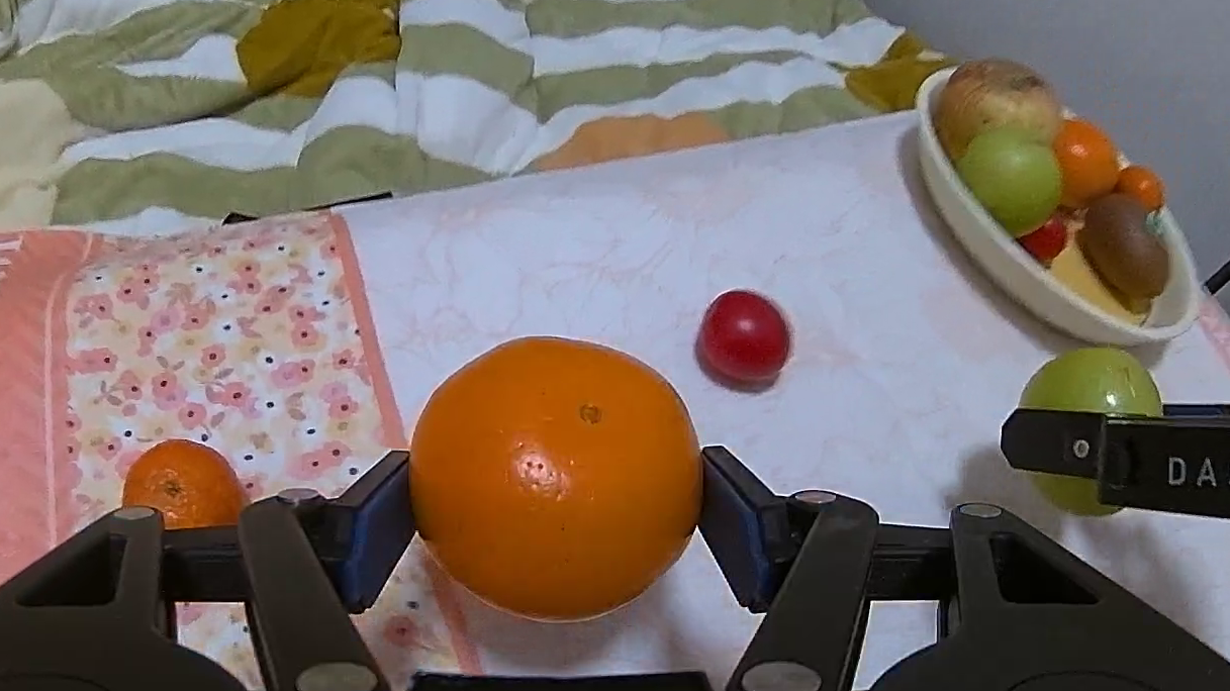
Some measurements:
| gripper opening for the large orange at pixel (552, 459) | 53mm. |
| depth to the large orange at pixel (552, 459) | 124mm. |
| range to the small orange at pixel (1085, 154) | 349mm. |
